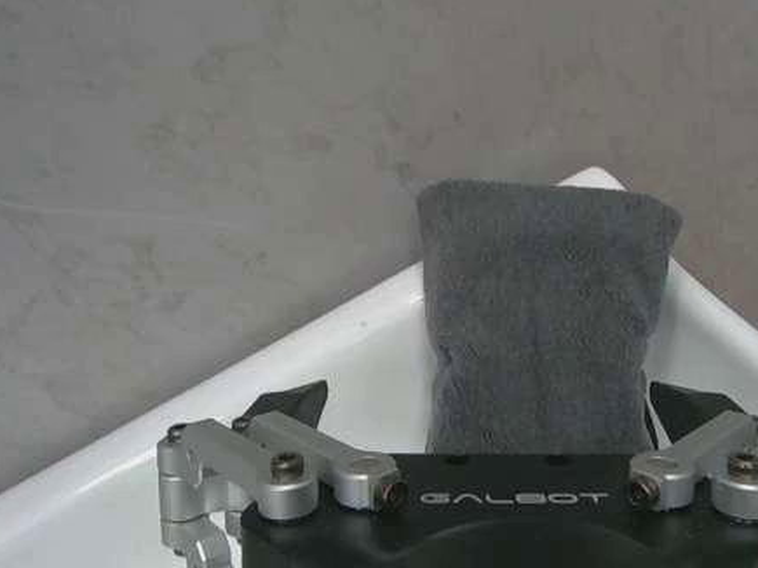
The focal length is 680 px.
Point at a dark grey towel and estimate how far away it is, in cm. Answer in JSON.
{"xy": [544, 277], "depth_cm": 24.1}
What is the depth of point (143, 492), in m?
0.264
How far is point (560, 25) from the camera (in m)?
0.276
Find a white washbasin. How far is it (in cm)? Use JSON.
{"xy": [60, 563], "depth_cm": 26.2}
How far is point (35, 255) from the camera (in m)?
0.229
